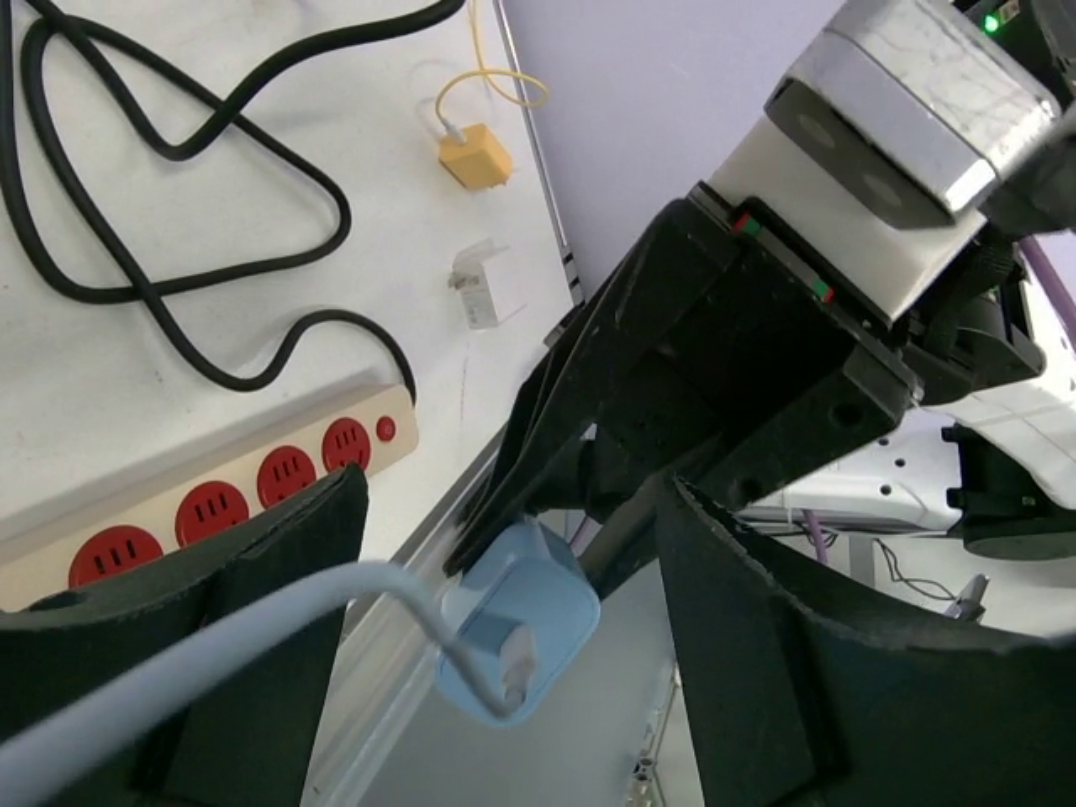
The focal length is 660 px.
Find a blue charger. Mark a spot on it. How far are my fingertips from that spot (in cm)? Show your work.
Where the fingertips would meet: pixel (509, 486), depth ≈ 14.9 cm
Blue charger: pixel (525, 596), depth ≈ 16.3 cm
Forward = object depth - fingertip depth = 16.3 - 14.9 = 1.4 cm
Right of the fingertips ≈ 0.3 cm
Down from the fingertips ≈ 2.9 cm
Distance = √(forward² + right² + down²) = √(1.4² + 0.3² + 2.9²) = 3.2 cm
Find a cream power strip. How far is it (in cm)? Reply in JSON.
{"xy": [185, 505], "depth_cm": 28.7}
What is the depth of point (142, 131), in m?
0.302
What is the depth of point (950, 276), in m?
0.228
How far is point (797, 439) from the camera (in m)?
0.166
